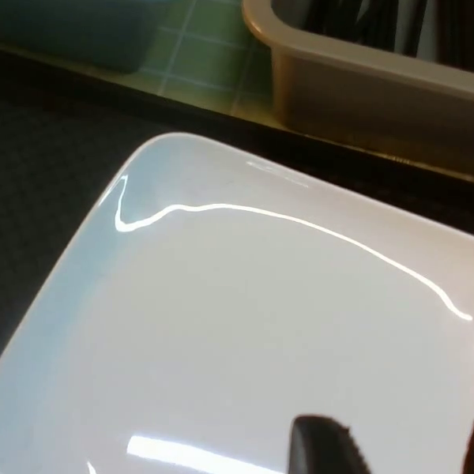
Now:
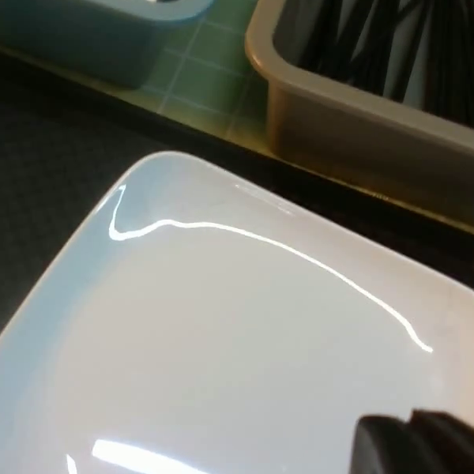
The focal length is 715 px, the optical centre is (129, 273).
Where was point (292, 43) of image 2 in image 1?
[294, 7]
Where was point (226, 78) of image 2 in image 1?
[227, 52]
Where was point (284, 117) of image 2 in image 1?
[291, 84]
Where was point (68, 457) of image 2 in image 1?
[89, 462]
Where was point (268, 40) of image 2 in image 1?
[266, 5]
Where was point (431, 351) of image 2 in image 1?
[470, 319]
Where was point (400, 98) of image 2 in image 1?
[412, 53]
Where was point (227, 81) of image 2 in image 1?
[228, 55]
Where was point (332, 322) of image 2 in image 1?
[360, 298]
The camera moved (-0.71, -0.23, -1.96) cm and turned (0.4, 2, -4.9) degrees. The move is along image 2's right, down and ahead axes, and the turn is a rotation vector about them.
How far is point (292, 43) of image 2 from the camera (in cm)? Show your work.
In image 1: (294, 7)
Lens distortion: small
With the camera's turn undone = (294, 7) rotated by (-0.4, -2, 4.9) degrees = (289, 29)
Shift in y = 29 − 43 = -14 px
Pixels from centre = 29 − 273 = -244 px
Depth = (focal length × move down − pixels from centre × move ahead) / shift = (715 × (-0.23) − (-244) × (-1.96)) / (-14) = (-164.45 − 478.24) / (-14) = -642.69 / (-14) = 45.9 cm
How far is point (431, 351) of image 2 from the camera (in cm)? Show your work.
In image 1: (470, 319)
Lens distortion: small
With the camera's turn undone = (470, 319) rotated by (-0.4, -2, 4.9) degrees = (435, 351)
Shift in x = 435 − 431 = 4 px, too small to triangulate
Estimated depth ≈ 39.4 cm
